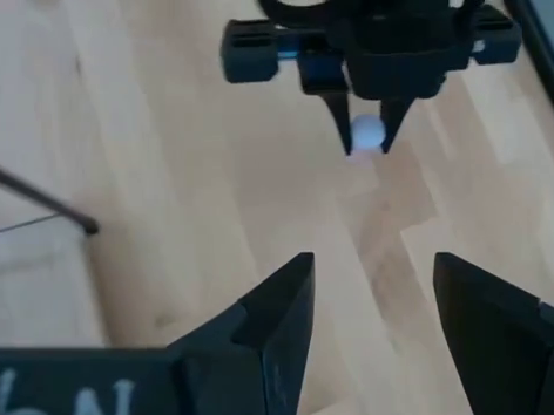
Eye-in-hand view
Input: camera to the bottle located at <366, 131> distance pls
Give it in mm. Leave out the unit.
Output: 282
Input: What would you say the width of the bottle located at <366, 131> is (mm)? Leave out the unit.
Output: 23
